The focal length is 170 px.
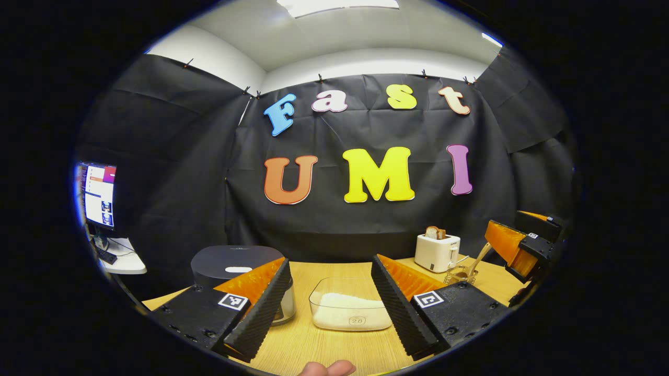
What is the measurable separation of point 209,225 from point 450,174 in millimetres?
1344

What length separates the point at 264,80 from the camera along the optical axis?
4.808 feet

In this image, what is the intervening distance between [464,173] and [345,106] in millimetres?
770

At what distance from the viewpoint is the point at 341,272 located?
0.626 metres

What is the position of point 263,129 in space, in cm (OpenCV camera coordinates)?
(-46.1, -45.0, 96.9)

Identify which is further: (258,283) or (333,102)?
(333,102)

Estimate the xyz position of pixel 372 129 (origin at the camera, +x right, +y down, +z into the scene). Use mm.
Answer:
(203, -347, 783)

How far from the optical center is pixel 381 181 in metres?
0.739

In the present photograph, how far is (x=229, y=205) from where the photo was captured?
86.2 cm

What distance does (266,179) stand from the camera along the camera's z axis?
87.1cm

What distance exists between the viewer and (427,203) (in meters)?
0.680

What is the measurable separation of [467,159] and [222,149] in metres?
1.425

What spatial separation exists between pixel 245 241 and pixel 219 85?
1.203m

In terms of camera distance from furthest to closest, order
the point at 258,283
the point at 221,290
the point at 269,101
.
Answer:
the point at 269,101
the point at 258,283
the point at 221,290

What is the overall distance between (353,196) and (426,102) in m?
0.754

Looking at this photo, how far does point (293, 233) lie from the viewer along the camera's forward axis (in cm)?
78.7

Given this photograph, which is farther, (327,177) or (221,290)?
(327,177)

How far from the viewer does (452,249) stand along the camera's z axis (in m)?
0.448

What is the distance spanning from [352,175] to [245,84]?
1642 millimetres

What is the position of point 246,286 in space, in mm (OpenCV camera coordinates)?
(-60, 76, 84)

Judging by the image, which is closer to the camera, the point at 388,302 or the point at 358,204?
the point at 388,302

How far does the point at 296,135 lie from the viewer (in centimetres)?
90.6

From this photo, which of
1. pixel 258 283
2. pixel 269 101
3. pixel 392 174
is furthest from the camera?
pixel 269 101
